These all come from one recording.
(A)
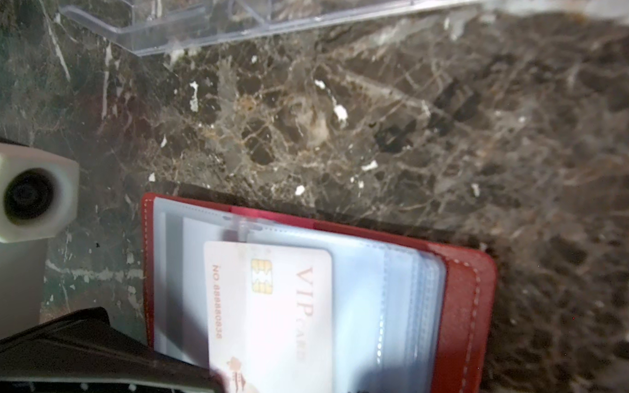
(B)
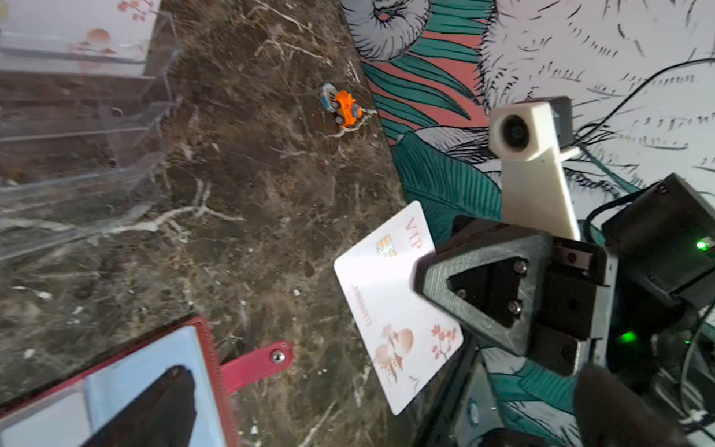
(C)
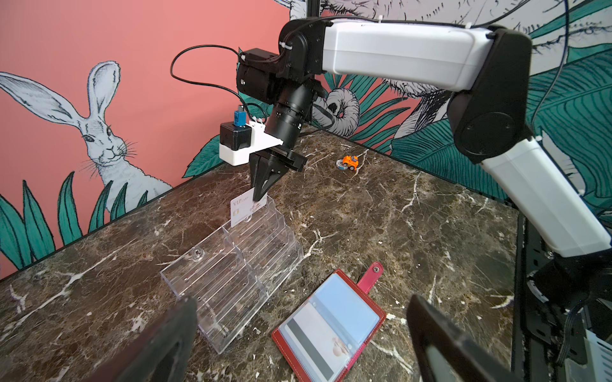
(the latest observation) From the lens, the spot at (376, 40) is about 25 cm away.
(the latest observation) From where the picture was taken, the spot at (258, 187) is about 36 cm away.
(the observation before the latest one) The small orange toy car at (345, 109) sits 53 cm from the camera.
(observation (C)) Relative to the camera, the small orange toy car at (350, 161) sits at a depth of 63 cm.
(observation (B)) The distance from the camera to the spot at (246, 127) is 41 cm.
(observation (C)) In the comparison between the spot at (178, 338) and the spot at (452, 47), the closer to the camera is the spot at (178, 338).
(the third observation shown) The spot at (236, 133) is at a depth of 26 cm.
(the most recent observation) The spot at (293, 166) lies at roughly 36 cm from the camera.
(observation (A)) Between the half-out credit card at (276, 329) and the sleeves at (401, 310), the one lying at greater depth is the half-out credit card.
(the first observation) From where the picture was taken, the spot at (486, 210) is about 8 cm away.
